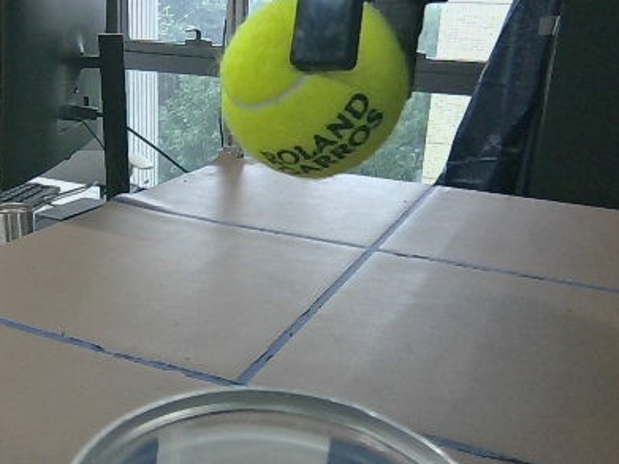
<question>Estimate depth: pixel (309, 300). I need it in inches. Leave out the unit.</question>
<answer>30.7</answer>
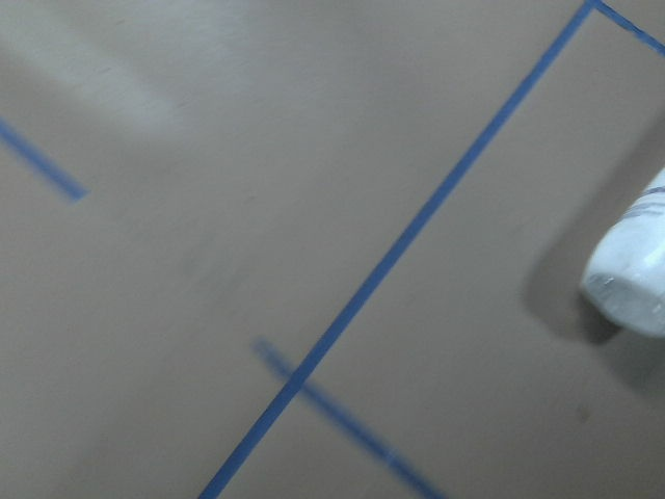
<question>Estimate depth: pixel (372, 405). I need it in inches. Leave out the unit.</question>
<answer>13.5</answer>
